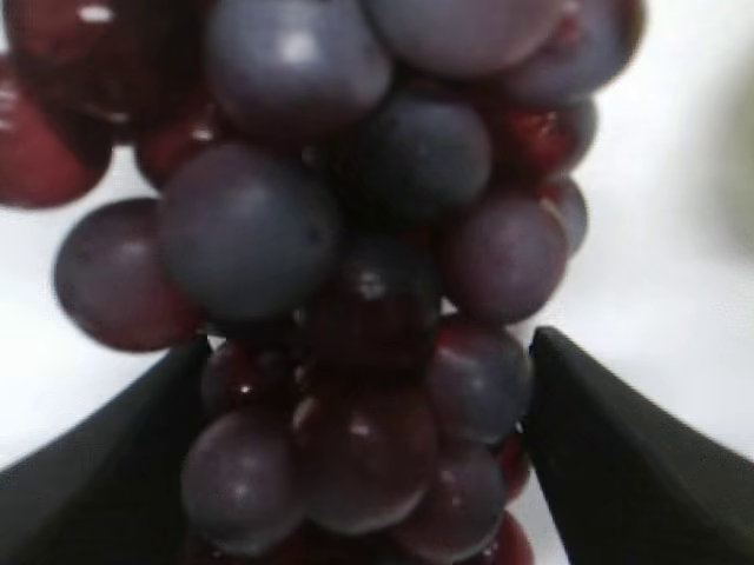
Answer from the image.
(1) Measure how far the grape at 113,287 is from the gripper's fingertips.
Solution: 65 mm
